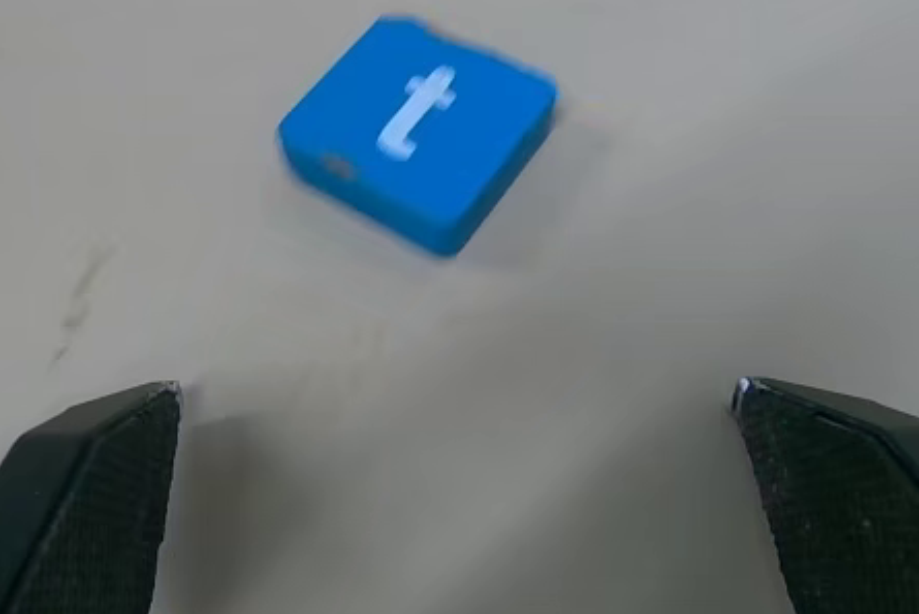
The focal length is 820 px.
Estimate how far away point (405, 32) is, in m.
0.121
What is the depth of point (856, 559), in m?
0.076
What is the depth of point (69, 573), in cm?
6.7
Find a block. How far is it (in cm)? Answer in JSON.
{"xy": [420, 125], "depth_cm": 11.3}
